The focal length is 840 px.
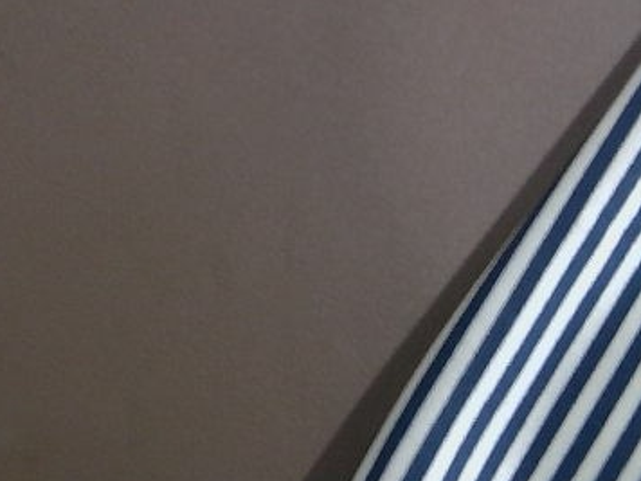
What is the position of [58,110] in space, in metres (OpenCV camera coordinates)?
(-0.051, -0.025, 0.161)

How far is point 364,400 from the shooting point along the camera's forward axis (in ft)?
0.525

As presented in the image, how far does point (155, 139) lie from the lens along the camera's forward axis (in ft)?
0.529

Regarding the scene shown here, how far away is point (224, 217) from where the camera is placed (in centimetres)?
16.1

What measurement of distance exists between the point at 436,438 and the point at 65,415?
0.227ft

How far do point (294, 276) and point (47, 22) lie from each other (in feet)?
0.229

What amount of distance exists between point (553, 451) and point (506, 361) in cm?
1.8

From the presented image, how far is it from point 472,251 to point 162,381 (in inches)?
2.52

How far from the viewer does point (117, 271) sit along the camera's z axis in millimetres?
160

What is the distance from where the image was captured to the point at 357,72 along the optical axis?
16.3 cm

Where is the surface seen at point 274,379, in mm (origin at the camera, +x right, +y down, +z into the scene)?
(-9, 26, 160)

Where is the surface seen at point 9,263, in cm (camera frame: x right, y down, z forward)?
(-6.0, 0.4, 16.0)

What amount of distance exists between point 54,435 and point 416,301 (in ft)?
0.239

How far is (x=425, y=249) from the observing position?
0.530ft

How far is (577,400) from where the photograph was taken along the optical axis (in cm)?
15.5

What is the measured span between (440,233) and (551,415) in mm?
39

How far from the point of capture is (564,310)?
15.6 cm

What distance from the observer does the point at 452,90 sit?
163 millimetres
